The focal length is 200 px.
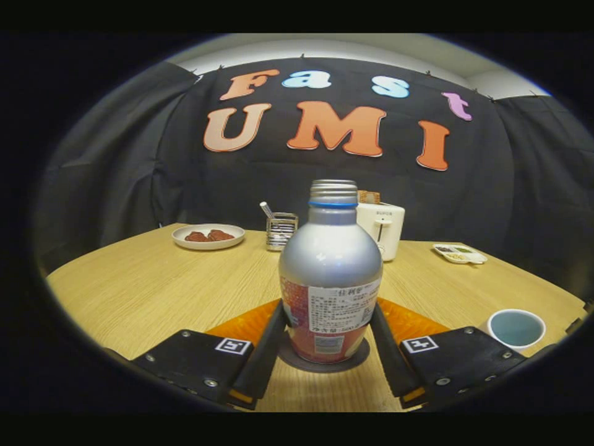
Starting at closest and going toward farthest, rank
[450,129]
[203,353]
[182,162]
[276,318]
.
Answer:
[203,353] → [276,318] → [450,129] → [182,162]

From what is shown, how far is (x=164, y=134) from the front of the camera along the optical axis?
792 mm

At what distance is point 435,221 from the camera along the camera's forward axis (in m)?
0.667

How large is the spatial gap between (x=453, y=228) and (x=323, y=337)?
0.832 metres

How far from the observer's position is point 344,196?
0.350ft

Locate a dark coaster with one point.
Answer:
(291, 357)

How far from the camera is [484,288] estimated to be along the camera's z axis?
27.1 cm

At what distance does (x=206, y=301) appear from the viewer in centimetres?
26.7

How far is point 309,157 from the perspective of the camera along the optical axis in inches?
28.82

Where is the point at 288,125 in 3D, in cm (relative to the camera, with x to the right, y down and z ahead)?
(-4.5, -44.9, 72.9)

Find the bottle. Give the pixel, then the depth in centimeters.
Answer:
[330,272], 9.8 centimeters

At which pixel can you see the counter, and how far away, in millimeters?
[155, 285], 284 millimeters

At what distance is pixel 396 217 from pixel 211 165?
791 mm

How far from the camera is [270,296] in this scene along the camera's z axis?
11.74 inches

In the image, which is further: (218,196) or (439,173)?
(218,196)

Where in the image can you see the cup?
(516, 328)

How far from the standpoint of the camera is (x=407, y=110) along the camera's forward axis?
2.037 feet

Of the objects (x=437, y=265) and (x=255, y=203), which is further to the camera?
(x=255, y=203)

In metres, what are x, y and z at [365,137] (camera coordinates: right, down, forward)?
(0.249, -0.376, 0.677)

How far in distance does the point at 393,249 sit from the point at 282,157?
56.6 centimetres

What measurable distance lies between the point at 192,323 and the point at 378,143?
811 mm
